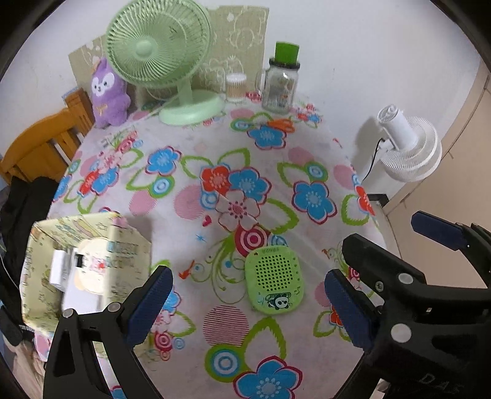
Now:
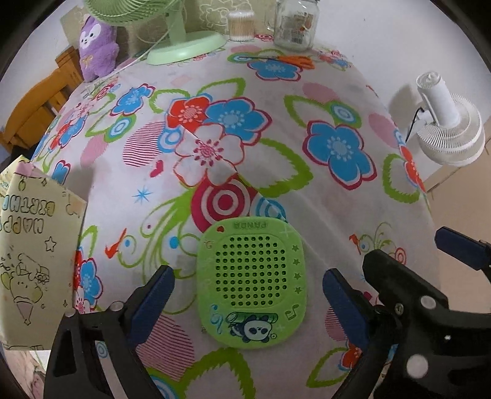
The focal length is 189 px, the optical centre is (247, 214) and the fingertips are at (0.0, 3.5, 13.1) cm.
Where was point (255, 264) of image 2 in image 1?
[275, 269]
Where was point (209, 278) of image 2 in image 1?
[253, 279]
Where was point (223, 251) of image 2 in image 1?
[259, 265]
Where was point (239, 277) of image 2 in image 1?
[269, 276]
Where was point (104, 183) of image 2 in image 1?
[164, 230]
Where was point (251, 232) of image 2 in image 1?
[271, 253]
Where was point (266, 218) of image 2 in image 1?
[277, 246]
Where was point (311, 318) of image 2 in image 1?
[307, 293]
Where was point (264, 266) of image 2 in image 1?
[280, 269]
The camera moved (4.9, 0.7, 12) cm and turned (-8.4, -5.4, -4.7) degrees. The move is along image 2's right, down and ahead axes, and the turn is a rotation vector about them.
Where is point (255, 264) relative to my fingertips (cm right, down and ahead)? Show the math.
In image 1: (275, 269)
Lens distortion: small
Without the rotation = (275, 269) rotated by (8.4, 5.4, 4.7) degrees = (289, 243)
Parallax in x = 289 - 255 = 34 px
Pixels from centre = 289 - 247 = 42 px
Depth = (focal length · move right - pixels from centre · move ahead) / parallax = (189 · 4.9 - 42 · 12) / 34 = (926.1 - 504) / 34 = 422.1 / 34 = 12.4 cm
Right of the camera = (x - centre x) · depth / focal length = (255 - 247) · 12.4 / 189 = 0.5 cm
Down from the camera = (y - centre y) · depth / focal length = (264 - 214) · 12.4 / 189 = 3.3 cm
From the fingertips = (right, down, depth) - fingertips = (0.5, 3.3, 12.4) - (0.0, 3.5, 13.1) = (0.5, -0.2, -0.7) cm
Between the fingers? yes
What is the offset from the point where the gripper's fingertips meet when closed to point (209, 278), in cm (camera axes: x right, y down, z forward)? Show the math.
In image 1: (253, 279)
Lens distortion: small
Without the rotation = (253, 279) rotated by (8.4, 5.4, 4.7) degrees = (266, 251)
Parallax in x = 266 - 209 = 57 px
Pixels from centre = 266 - 247 = 19 px
Depth = (focal length · move right - pixels from centre · move ahead) / parallax = (189 · 4.9 - 19 · 12) / 57 = (926.1 - 228) / 57 = 698.1 / 57 = 12.2 cm
Right of the camera ≈ -2.6 cm
Down from the camera ≈ 4.4 cm
From the fingertips = (right, down, depth) - fingertips = (-2.6, 4.4, 12.2) - (0.0, 3.5, 13.1) = (-2.6, 0.9, -0.9) cm
Between the fingers? maybe
